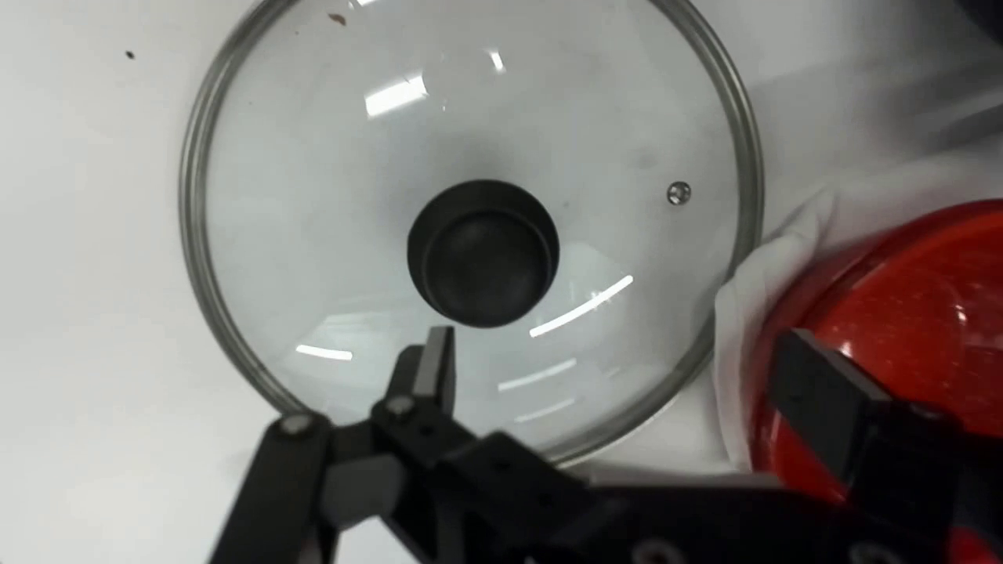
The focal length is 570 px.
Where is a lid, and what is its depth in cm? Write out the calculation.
Pixel: (472, 165)
Edges: (182, 230), (758, 230)
Size in the image = 758 − 182 = 576 px
True size ≈ 25.3 cm
Depth = focal length × true size / size in the image = 570 × 25.3 / 576 = 25.0 cm
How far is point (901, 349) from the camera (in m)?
0.26
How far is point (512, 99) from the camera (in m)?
0.24
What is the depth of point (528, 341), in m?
0.28
